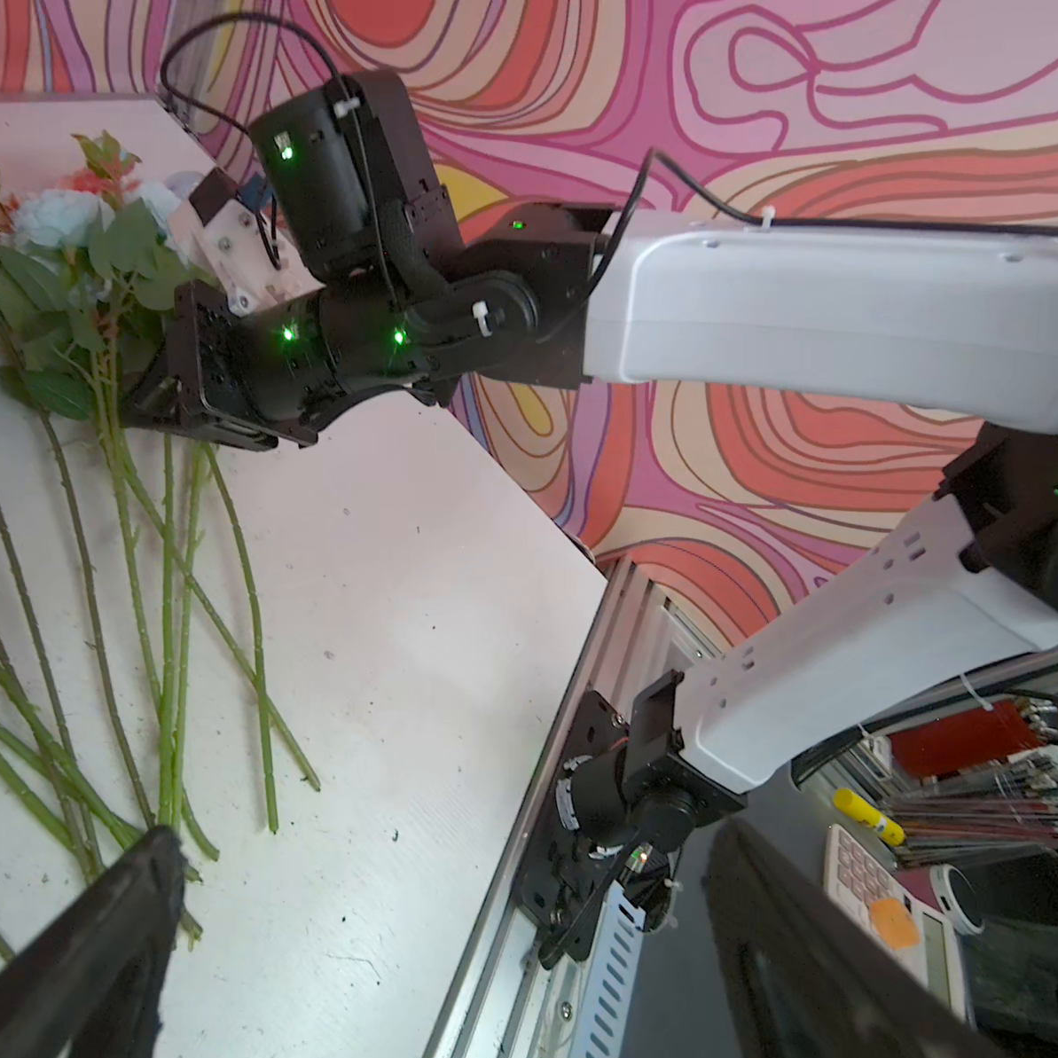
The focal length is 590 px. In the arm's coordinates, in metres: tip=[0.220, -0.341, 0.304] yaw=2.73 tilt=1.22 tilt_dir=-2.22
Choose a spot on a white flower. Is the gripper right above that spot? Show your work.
White flower: pixel (55, 215)
Spot straight below the gripper: (105, 988)
Gap right in the picture ≈ -0.163 m
Gap up in the picture ≈ 0.360 m
Picture right, in the arm's axes = (cos(yaw), sin(yaw)) = (cos(2.73), sin(2.73)) = (-0.916, 0.400)
Picture up, in the arm's axes = (-sin(yaw), cos(yaw)) = (-0.400, -0.916)
Move = gap right × picture right + gap up × picture up = -0.163 × (-0.916, 0.400) + 0.360 × (-0.400, -0.916) = (0.005, -0.395) m
Goal = tip + move = (0.220, -0.341) + (0.005, -0.395) = (0.225, -0.736) m
Length of the move = √(0.005² + (-0.395)²) = 0.395 m
Lined up (within 0.02 m)? 0.395 ≥ 0.02, so no
